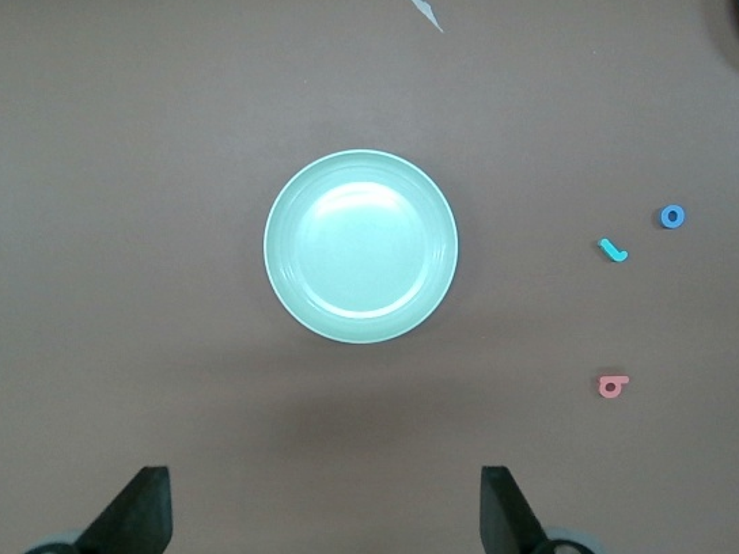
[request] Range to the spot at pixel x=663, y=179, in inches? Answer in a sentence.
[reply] The z-distance from the camera to the spot at pixel x=663, y=179 is 22in.
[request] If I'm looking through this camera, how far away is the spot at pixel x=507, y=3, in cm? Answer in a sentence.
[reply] Measured from the camera, the spot at pixel x=507, y=3 is 54cm away.
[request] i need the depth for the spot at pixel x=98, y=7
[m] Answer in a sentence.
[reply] In camera coordinates, the spot at pixel x=98, y=7 has a depth of 0.53m.
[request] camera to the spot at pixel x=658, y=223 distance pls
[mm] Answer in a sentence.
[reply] Looking through the camera, the spot at pixel x=658, y=223 is about 565mm away.
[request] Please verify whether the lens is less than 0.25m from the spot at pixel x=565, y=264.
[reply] Nope
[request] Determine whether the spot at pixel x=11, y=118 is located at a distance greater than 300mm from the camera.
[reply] Yep
